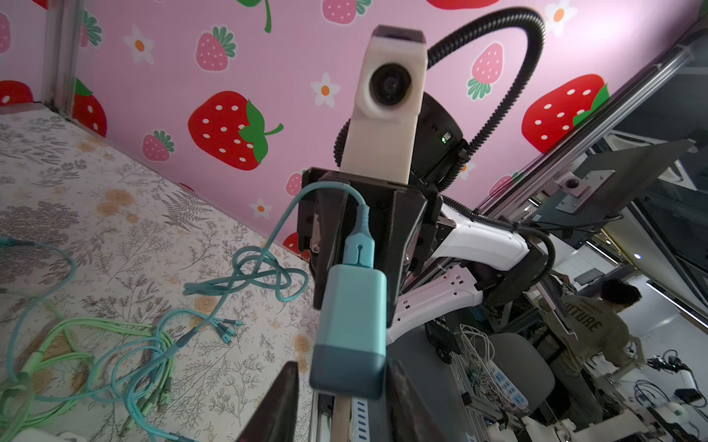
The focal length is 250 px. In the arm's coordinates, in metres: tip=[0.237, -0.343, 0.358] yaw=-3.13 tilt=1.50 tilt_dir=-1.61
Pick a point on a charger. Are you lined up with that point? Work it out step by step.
Charger: at (350, 343)
Going straight down, the gripper lands at: (341, 375)
Error right in the image: about -0.005 m, ignoring height (the point only appears right of the landing spot because of the viewpoint)
Error up in the image: about 0.002 m
Image right, in the arm's axes = (cos(yaw), sin(yaw)) = (cos(-3.13), sin(-3.13)) = (-1.000, -0.012)
Image up, in the arm's axes = (-sin(yaw), cos(yaw)) = (0.012, -1.000)
Move = error right * image right + error up * image up = -0.005 * (-1.000, -0.012) + 0.002 * (0.012, -1.000) = (0.005, -0.002) m
Goal = tip + move = (0.237, -0.343) + (0.005, -0.002) = (0.242, -0.345) m
Length of the move = sqrt(0.005^2 + (-0.002)^2) = 0.005 m
Lined up (within 0.02 m)? 0.005 < 0.02, so yes
